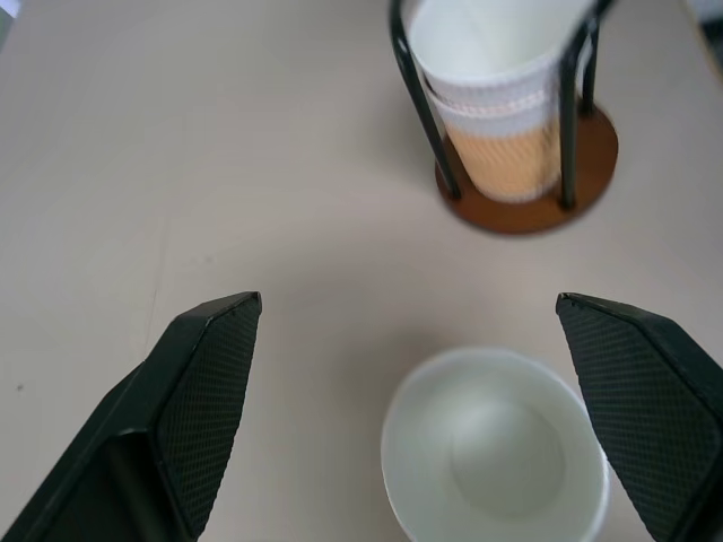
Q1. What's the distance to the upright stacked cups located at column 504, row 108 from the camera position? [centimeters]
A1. about 18.4 cm

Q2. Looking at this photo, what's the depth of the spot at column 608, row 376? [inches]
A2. about 3.3 in

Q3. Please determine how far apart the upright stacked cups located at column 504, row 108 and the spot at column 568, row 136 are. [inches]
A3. about 1.5 in

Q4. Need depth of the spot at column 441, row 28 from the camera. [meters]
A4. about 0.209 m

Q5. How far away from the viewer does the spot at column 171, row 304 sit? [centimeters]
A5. about 35.3 cm

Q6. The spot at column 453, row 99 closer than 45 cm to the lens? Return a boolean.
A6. true

